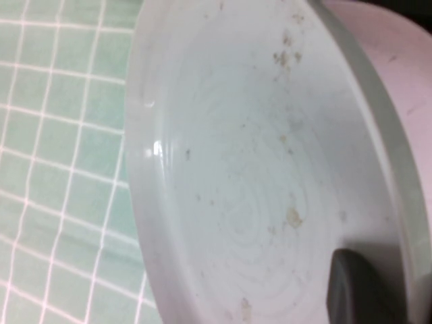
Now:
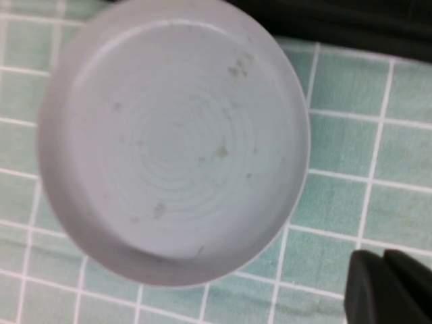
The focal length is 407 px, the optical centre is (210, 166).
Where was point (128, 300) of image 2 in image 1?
out of view
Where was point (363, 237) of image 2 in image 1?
out of view
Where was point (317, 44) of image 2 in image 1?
out of view
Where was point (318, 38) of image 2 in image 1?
out of view
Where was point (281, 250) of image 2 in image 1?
hidden
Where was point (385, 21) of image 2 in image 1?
out of view
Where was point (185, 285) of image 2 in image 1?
out of view
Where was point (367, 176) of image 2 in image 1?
out of view
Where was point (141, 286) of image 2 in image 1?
out of view
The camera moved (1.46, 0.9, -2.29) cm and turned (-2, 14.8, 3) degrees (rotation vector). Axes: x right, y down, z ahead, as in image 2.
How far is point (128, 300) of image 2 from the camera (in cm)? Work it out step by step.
Match in image 1: out of view, so can't triangulate
Depth by eye ≈ 31.9 cm
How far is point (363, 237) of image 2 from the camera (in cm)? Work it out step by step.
Match in image 1: out of view, so can't triangulate
Depth by eye ≈ 28.2 cm
